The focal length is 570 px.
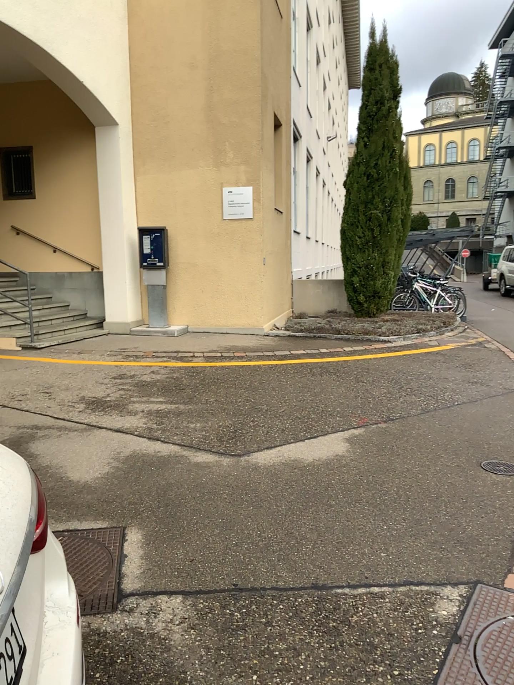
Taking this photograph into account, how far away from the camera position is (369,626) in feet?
7.62

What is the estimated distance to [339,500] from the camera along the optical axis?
3455 mm

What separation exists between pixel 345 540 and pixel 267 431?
197 cm

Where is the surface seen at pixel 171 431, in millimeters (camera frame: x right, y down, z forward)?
(-716, 812, 4824)

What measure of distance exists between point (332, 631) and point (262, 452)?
6.83 ft

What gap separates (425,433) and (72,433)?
2.92 m

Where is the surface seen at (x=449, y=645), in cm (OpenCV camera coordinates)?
(76, 121, 223)

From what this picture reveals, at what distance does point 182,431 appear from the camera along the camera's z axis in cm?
483

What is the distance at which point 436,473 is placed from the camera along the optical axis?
387 centimetres

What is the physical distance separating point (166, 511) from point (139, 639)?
1070 millimetres

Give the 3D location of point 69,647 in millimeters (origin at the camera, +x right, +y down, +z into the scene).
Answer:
(-519, 872, 1588)

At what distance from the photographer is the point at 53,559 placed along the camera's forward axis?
1.74 metres

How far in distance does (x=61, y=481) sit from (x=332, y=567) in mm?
1829

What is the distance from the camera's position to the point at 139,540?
9.69 ft

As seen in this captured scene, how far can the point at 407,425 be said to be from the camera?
4.94m

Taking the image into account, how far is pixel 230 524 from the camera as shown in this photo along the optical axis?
124 inches

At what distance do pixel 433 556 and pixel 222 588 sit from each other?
3.54 feet

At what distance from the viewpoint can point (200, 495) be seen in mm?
3506
